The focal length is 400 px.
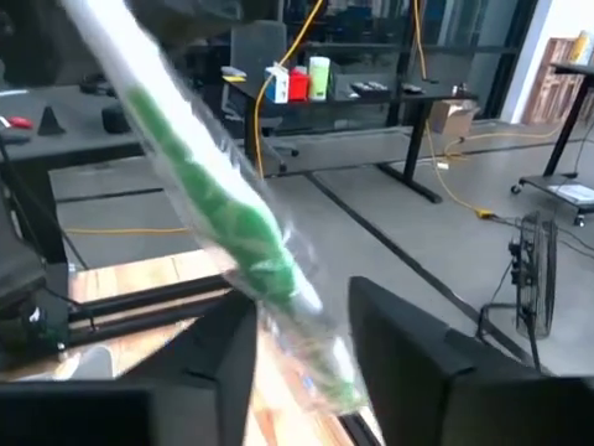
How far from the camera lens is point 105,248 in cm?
226.9

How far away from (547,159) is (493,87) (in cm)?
141.0

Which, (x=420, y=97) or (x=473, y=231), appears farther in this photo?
(x=473, y=231)

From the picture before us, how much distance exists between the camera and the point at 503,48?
4810 millimetres

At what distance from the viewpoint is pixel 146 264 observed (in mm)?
733

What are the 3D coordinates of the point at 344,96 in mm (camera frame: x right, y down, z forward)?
(263, -713, 2279)

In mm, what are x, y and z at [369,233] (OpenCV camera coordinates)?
(464, 68, 2654)

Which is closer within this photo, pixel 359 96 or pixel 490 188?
pixel 359 96

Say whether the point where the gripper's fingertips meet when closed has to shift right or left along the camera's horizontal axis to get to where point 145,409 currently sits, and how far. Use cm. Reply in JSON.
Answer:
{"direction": "left", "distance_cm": 1.7}

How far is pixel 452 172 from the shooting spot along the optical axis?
365.1cm

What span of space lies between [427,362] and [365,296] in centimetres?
2.8

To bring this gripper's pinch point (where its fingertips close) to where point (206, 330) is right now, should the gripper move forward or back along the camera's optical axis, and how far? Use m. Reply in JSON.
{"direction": "back", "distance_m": 0.037}

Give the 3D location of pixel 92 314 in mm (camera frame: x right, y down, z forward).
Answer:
(-314, 139, 594)

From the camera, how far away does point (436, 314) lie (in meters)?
2.028

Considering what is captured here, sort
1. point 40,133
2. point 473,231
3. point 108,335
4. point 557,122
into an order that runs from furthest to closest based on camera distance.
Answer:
point 557,122 > point 473,231 > point 40,133 > point 108,335

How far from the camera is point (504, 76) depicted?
16.352 ft

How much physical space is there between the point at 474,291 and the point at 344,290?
0.701 metres

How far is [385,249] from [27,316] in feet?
7.165

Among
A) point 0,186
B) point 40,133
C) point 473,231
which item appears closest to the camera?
point 0,186

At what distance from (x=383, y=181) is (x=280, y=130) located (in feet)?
3.812

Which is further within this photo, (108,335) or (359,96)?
(359,96)

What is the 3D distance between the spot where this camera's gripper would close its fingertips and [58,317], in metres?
0.590

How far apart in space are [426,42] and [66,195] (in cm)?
410.4

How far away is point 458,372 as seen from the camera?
61 mm

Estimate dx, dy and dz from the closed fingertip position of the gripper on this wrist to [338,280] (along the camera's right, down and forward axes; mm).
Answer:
(216, 292, 2089)

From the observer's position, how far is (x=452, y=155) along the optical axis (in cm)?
404.9

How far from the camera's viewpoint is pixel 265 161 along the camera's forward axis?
3.495m
